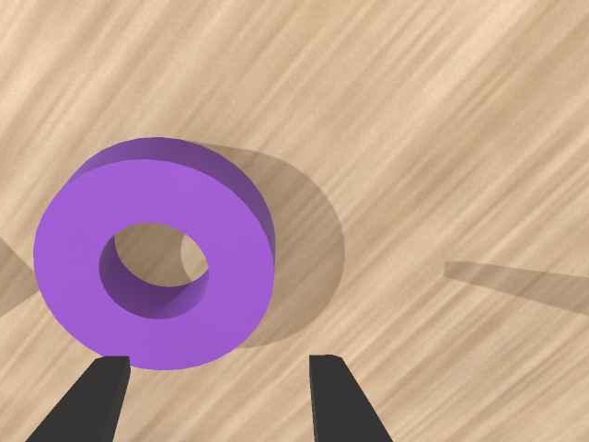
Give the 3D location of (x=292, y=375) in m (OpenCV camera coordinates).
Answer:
(-0.001, 0.053, 0.236)

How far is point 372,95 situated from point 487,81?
32 mm

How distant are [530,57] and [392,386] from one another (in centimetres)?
11.8

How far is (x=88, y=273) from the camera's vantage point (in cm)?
19.7

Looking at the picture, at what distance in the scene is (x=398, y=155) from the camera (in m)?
0.202

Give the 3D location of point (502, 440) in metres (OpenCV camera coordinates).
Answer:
(0.075, 0.080, 0.248)

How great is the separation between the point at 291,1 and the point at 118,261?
0.096 metres

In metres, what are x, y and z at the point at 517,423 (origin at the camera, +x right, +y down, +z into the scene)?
(0.080, 0.072, 0.245)

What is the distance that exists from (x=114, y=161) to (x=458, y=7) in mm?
102

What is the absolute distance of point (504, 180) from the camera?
0.205 meters

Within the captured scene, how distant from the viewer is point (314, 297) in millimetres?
222

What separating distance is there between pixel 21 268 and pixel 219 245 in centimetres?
7.2

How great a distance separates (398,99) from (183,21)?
0.209 ft

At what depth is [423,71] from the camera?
0.191m

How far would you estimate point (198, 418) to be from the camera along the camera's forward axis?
0.244 meters

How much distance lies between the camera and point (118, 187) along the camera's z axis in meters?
0.185

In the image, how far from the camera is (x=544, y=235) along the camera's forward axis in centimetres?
21.3

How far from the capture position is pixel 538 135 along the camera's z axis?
0.653 ft
